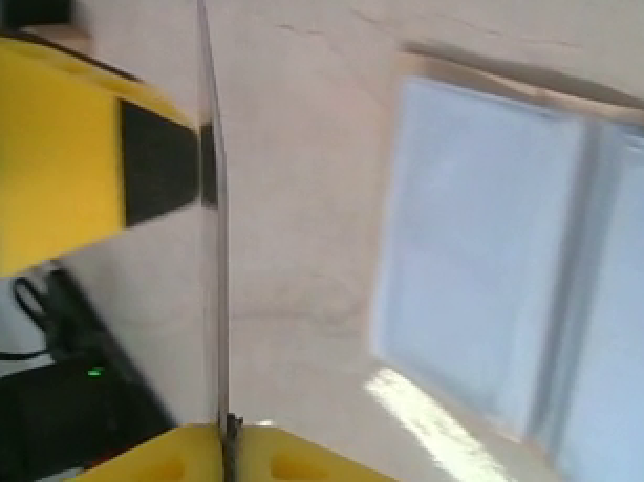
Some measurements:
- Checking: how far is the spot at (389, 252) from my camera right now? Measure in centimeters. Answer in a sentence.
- From the viewpoint of this photo, the spot at (389, 252) is 27.2 centimeters away.
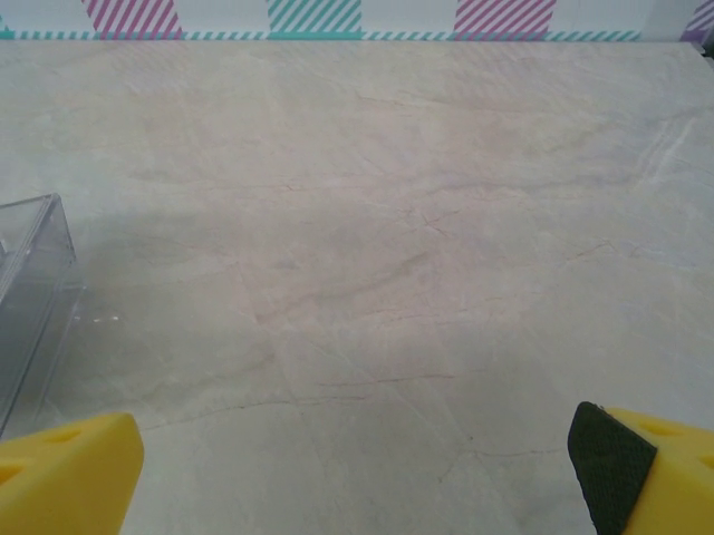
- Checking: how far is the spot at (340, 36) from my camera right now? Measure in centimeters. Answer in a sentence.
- From the viewpoint of this photo, the spot at (340, 36) is 41.3 centimeters away.
